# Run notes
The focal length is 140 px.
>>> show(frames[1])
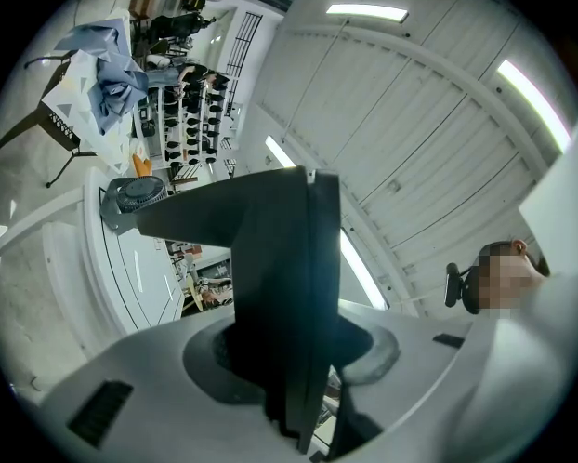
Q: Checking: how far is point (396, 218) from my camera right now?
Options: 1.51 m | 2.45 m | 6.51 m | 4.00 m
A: 1.51 m
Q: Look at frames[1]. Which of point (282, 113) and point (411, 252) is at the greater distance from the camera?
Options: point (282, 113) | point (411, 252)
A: point (282, 113)
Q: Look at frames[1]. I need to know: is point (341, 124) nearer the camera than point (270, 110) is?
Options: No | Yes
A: Yes
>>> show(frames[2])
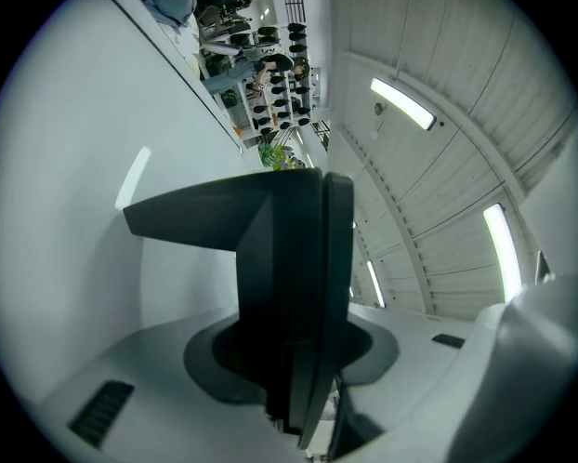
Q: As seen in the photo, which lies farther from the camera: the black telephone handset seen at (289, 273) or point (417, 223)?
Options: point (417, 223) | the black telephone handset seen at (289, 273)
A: point (417, 223)
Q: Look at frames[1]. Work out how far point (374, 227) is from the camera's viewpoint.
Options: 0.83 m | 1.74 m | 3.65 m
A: 1.74 m
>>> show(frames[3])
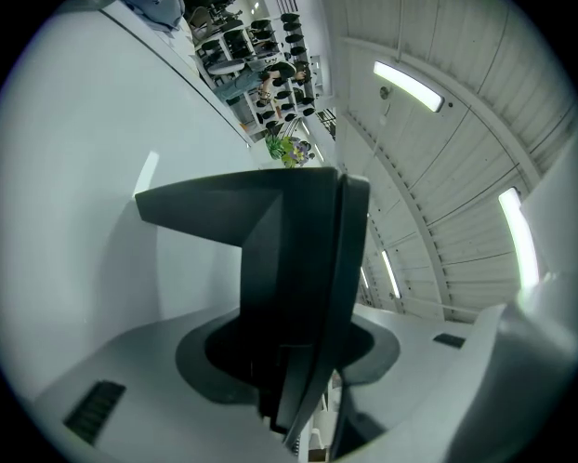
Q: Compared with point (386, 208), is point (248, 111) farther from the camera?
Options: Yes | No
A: No
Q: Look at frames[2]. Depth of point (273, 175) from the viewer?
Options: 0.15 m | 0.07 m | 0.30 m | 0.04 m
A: 0.07 m
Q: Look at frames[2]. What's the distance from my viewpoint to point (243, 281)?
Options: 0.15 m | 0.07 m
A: 0.07 m
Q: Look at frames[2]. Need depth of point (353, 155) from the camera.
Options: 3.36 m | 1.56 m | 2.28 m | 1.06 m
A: 3.36 m
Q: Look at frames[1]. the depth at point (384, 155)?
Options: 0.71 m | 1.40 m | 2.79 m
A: 1.40 m
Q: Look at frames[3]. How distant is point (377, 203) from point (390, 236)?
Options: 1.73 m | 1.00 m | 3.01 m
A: 1.00 m
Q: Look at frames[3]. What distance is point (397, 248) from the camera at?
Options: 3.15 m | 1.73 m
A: 3.15 m
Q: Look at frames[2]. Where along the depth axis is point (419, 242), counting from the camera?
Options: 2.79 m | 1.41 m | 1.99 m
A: 1.99 m
